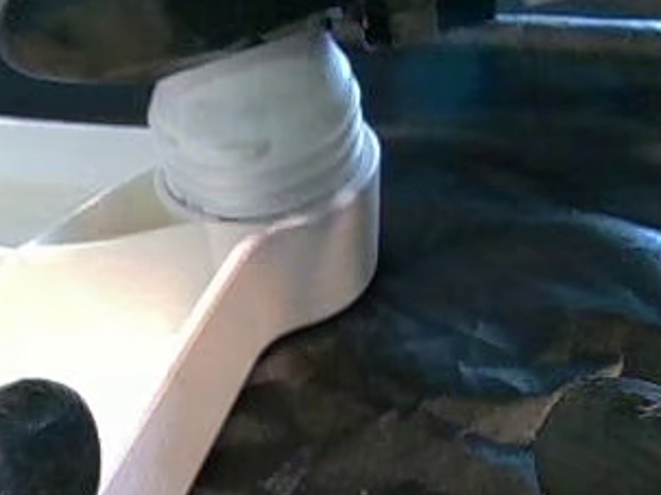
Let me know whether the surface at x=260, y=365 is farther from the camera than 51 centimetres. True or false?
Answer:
false
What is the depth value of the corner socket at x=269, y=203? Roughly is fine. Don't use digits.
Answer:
twenty centimetres
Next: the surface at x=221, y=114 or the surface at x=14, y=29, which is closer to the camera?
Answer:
the surface at x=14, y=29
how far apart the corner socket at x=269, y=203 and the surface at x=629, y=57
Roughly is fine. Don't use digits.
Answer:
thirteen centimetres
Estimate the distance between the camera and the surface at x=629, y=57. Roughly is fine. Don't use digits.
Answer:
twenty-seven centimetres
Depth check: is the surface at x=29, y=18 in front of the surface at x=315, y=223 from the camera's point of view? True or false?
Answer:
true
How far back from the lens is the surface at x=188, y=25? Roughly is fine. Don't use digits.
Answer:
sixteen centimetres
